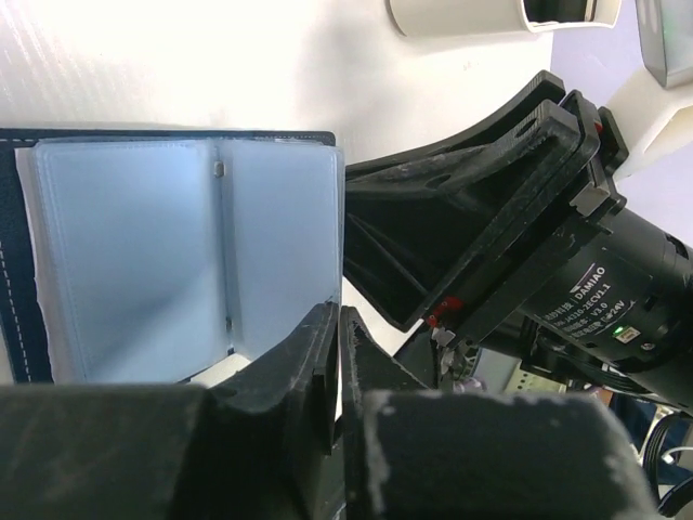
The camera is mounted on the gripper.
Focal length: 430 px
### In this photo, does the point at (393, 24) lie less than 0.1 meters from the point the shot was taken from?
no

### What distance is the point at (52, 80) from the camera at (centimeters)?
12.7

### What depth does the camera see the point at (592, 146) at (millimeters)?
122

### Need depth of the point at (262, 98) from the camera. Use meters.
0.191

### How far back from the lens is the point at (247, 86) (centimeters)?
18.4

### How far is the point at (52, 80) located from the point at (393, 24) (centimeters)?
19.9

